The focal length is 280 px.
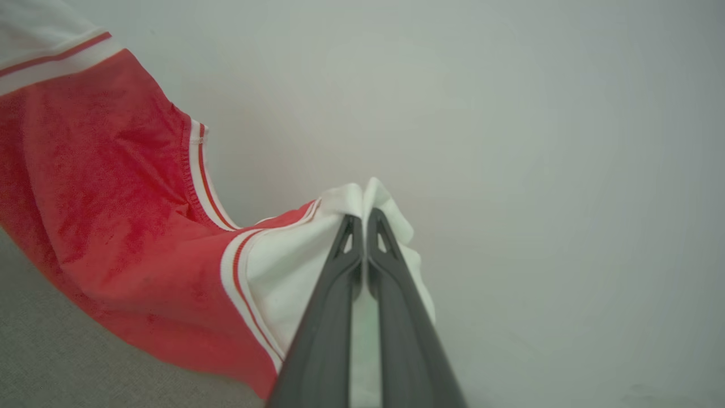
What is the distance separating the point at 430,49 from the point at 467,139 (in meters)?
0.096

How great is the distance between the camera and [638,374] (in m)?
0.340

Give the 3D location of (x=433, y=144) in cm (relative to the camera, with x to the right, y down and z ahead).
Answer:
(7.7, -6.2, 29.8)

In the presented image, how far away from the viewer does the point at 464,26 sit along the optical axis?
24.3 cm

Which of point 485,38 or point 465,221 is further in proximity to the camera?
point 465,221

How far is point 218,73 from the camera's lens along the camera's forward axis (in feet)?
1.120

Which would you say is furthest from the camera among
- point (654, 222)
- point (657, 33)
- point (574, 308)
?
point (574, 308)

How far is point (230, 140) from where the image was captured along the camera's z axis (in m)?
0.385

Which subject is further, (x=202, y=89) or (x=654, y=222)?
(x=202, y=89)

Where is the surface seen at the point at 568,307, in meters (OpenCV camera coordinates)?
(0.256, 0.132, 0.332)

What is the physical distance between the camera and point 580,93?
237 mm

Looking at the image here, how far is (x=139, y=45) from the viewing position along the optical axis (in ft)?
1.183

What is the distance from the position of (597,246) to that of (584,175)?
3.38 inches

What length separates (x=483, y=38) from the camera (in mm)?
242

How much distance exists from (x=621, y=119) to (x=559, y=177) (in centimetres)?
6.9

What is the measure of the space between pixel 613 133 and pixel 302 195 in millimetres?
346

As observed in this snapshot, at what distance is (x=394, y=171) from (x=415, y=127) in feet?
0.186

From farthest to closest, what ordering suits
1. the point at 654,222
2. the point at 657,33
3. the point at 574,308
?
1. the point at 574,308
2. the point at 654,222
3. the point at 657,33

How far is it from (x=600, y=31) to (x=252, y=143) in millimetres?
383

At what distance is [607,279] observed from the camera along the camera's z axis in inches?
11.85

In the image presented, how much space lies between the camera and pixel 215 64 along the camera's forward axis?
33.7cm

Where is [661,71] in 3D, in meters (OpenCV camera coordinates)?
(0.248, -0.107, 0.212)

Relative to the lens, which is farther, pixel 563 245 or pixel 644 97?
pixel 563 245
